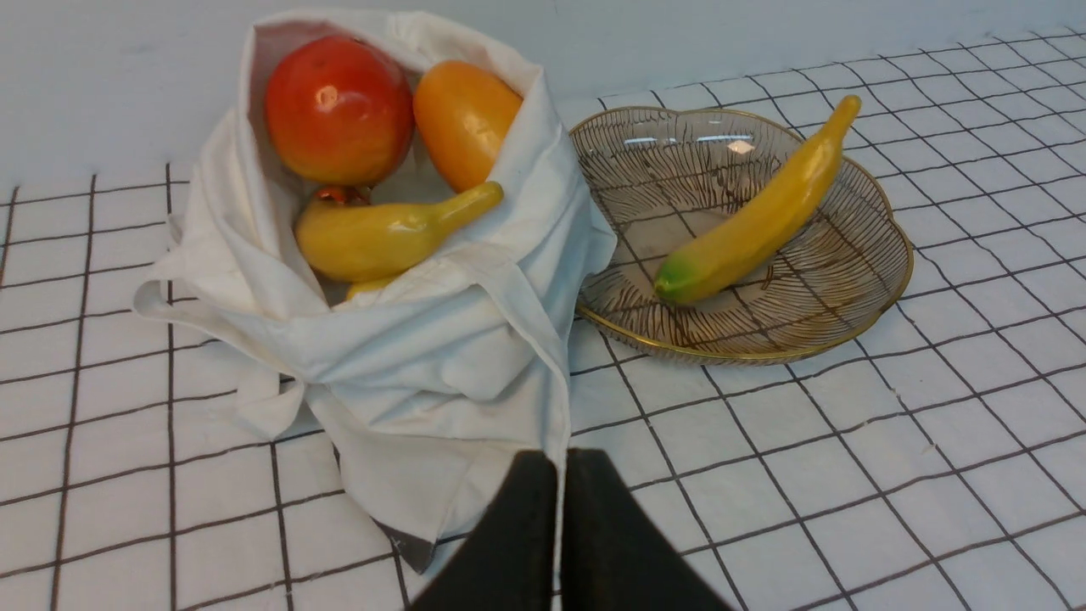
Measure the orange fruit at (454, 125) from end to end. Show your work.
Physical size ~ 5.5 cm
Opposite edges: (436, 167), (481, 68)
Apparent size = sqrt((481 - 436)**2 + (167 - 68)**2) = 109 px
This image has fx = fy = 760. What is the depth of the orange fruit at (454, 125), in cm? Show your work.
Distance from the camera = focal length * physical size / apparent size = 760 * 5.5 / 109 = 38.3 cm
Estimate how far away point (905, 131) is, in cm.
63.3
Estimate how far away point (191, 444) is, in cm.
38.3
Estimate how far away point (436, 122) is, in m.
0.39
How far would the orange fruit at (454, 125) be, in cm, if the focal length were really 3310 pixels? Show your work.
Distance from the camera = focal length * physical size / apparent size = 3310 * 5.5 / 109 = 167.0 cm
